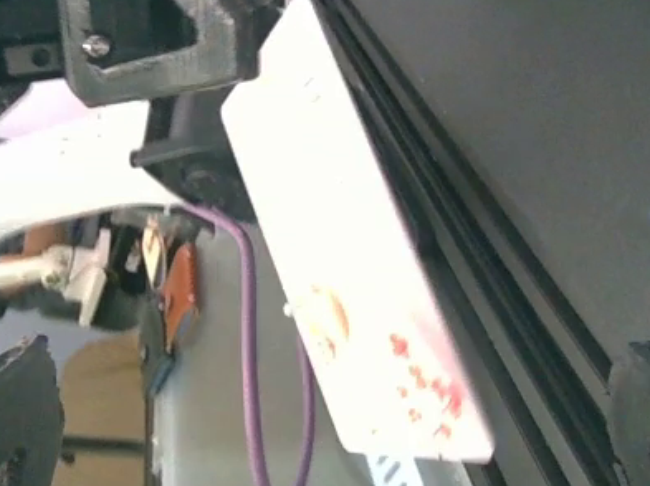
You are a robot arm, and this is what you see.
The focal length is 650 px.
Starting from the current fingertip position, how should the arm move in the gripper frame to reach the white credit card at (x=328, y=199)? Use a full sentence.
For the jaws to reach the white credit card at (x=328, y=199), they need to travel 0.1 centimeters left, 0.7 centimeters up and 4.1 centimeters forward.

